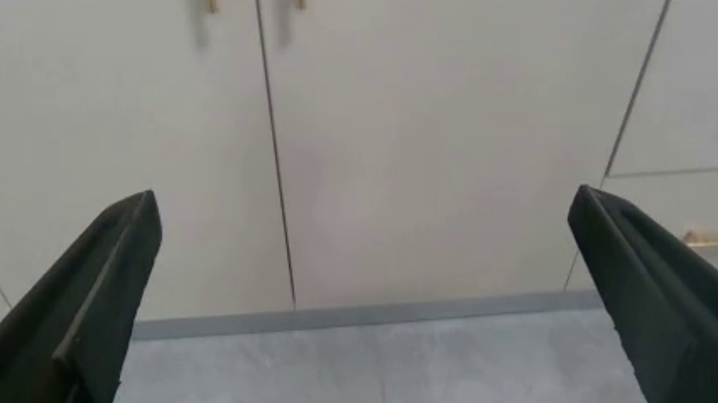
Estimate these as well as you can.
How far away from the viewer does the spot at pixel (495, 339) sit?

86.6 centimetres

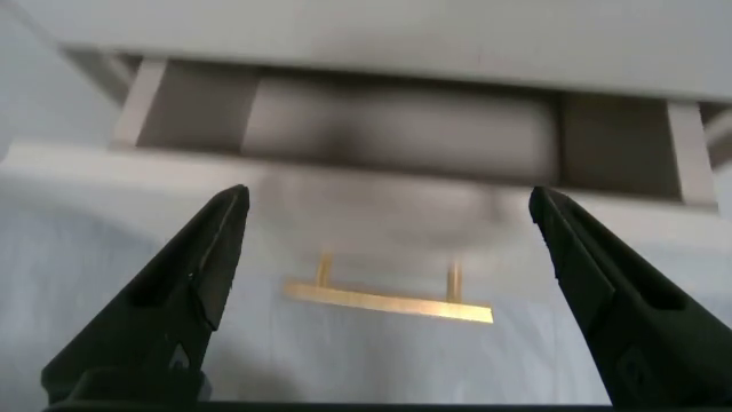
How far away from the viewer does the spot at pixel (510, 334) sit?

63.1 centimetres

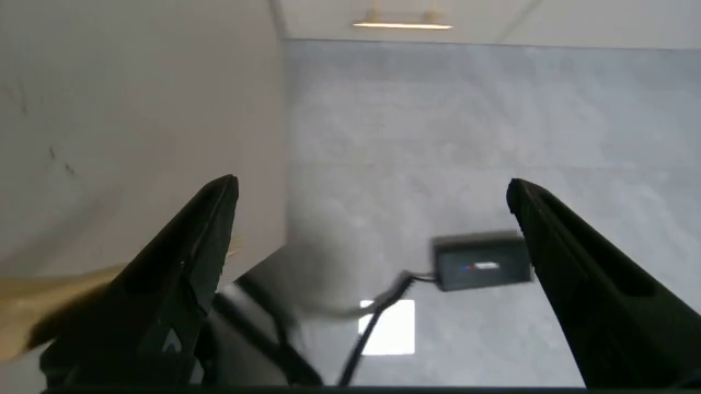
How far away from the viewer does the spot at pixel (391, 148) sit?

77.7 centimetres

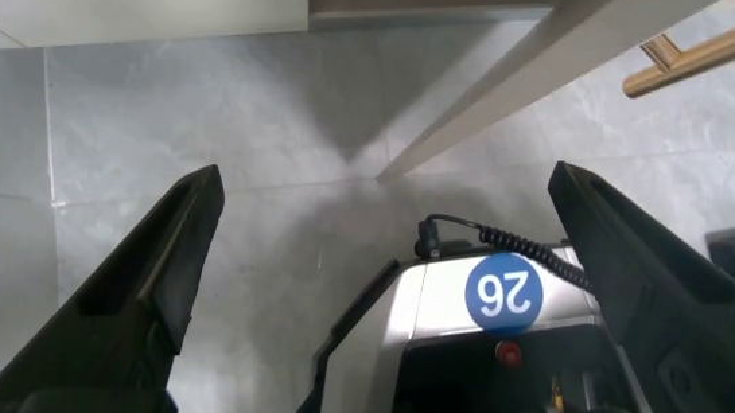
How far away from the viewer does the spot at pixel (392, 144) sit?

74.9 centimetres

